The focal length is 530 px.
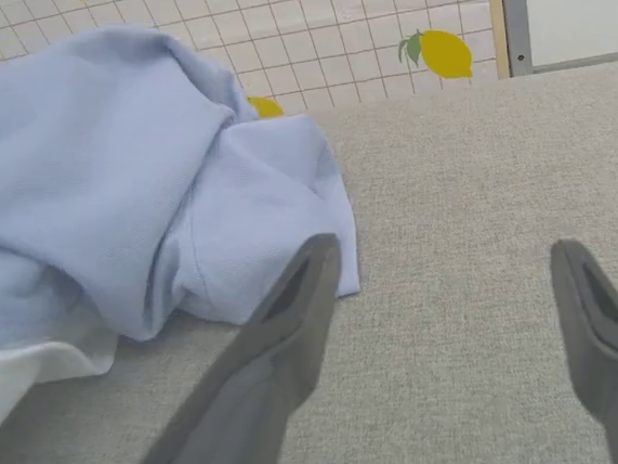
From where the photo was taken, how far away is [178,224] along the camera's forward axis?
0.775 feet

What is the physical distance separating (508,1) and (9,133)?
35.79 inches

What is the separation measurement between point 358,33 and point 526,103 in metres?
0.586

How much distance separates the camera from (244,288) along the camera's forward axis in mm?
227

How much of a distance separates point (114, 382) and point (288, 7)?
2.454ft

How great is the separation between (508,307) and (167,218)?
0.463 ft

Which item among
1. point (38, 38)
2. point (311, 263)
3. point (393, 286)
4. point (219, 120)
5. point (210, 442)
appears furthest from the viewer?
point (38, 38)

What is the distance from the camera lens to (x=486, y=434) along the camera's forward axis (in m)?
0.161

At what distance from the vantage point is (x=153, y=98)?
258mm

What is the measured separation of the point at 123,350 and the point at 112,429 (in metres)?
0.039

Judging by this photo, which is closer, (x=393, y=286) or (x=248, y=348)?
(x=248, y=348)

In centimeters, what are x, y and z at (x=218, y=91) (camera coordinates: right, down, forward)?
(-4.5, -7.2, 28.5)

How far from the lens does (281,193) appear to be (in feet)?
0.810

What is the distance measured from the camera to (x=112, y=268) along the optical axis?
21.8 centimetres

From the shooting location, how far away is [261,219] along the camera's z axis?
238 millimetres

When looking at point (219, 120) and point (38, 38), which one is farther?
point (38, 38)

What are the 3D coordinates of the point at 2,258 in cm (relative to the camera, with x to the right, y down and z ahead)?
(-10.6, 0.9, 21.4)

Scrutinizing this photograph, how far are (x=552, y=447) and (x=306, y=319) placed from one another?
102 mm

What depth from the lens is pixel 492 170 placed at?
0.266 m

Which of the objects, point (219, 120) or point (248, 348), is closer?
point (248, 348)

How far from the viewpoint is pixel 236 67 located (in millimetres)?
942

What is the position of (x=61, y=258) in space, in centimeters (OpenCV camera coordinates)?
(-8.6, 0.9, 21.2)

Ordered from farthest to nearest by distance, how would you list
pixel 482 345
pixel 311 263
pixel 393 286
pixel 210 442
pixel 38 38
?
pixel 38 38 → pixel 393 286 → pixel 482 345 → pixel 311 263 → pixel 210 442
